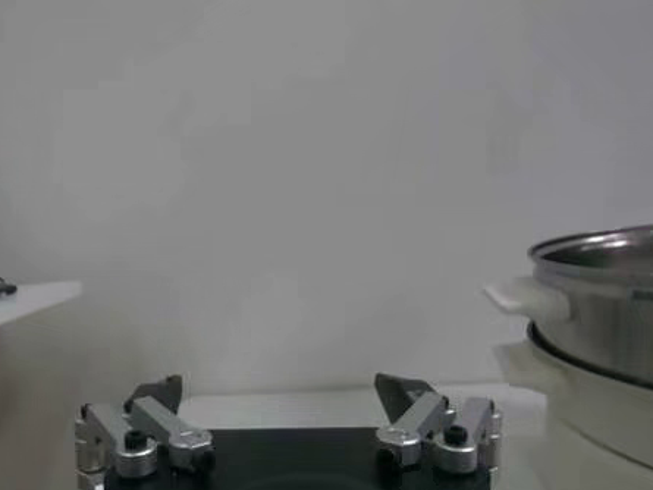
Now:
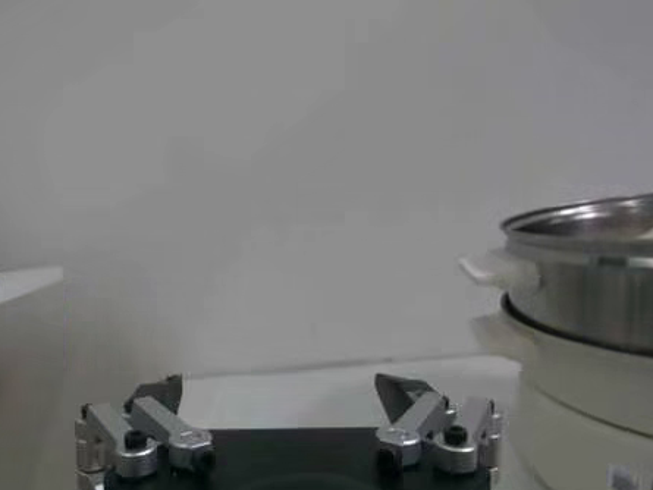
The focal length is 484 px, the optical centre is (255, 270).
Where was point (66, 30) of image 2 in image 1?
[92, 46]
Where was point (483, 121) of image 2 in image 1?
[508, 142]
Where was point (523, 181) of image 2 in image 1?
[548, 204]
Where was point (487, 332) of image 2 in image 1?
[512, 361]
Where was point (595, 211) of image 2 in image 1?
[626, 239]
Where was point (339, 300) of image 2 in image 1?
[357, 320]
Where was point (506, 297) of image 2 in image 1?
[533, 326]
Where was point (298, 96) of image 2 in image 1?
[320, 114]
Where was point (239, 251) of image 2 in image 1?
[257, 268]
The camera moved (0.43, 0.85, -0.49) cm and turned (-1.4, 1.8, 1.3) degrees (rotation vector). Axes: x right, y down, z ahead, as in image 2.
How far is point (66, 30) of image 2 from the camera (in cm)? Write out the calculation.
Match in image 1: (92, 46)
Lens distortion: small
Corrected for the turn = (92, 46) rotated by (1.4, -1.8, -1.3) degrees = (68, 33)
Shift in y = 33 - 30 = 3 px, too small to triangulate
Depth by eye: about 71.1 cm
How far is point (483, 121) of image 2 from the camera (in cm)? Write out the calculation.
Match in image 1: (508, 142)
Lens distortion: small
Corrected for the turn = (508, 142) rotated by (1.4, -1.8, -1.3) degrees = (488, 126)
Shift in x = 488 - 483 = 5 px, too small to triangulate
Depth by eye: about 64.4 cm
